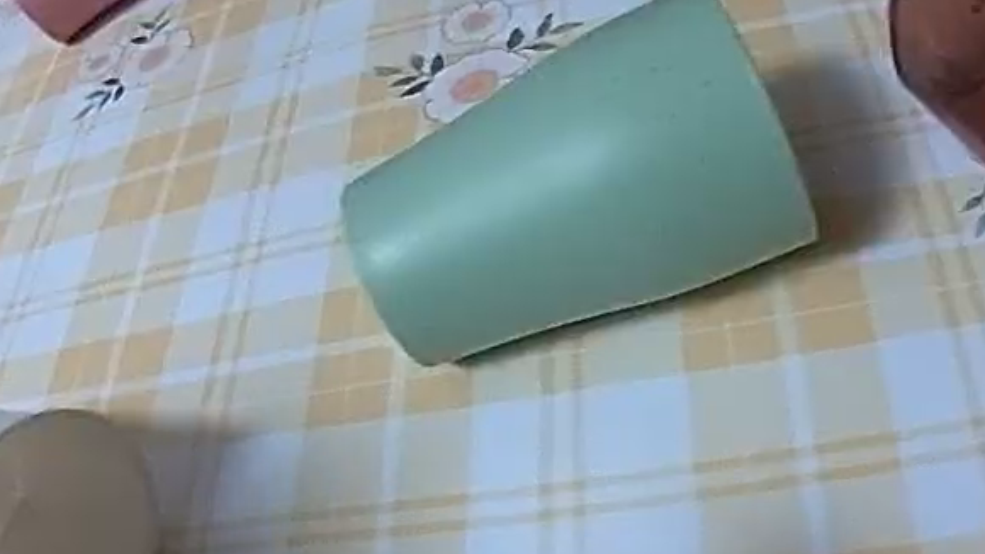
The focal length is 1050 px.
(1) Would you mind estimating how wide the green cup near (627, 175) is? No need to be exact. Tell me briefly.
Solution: The green cup near (627, 175): about 6cm.
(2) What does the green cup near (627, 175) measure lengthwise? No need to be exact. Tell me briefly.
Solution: About 10cm.
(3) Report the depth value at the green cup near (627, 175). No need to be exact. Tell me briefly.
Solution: 23cm or so.
